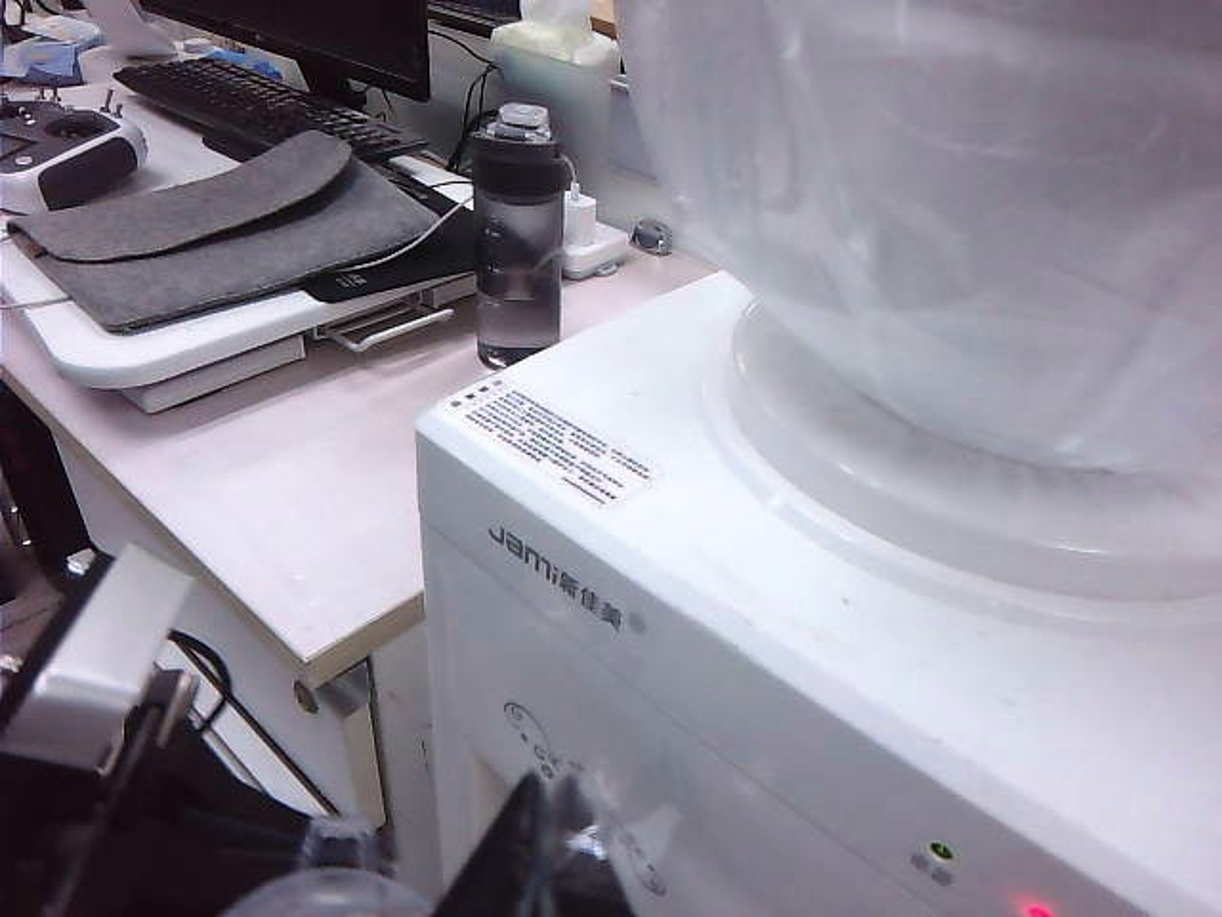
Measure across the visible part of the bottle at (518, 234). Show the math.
Actual size ≈ 6.8 cm
Edges: (476, 234), (564, 234)
Size in the image = 564 - 476 = 88 px
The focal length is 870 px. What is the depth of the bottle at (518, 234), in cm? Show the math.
Distance from the camera = focal length · actual size / size in the image = 870 · 6.8 / 88 = 67.2 cm
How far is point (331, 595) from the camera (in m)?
0.51
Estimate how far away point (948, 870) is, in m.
0.21
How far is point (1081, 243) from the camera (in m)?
0.17
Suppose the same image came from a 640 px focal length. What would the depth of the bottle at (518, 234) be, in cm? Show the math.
Distance from the camera = focal length · actual size / size in the image = 640 · 6.8 / 88 = 49.5 cm
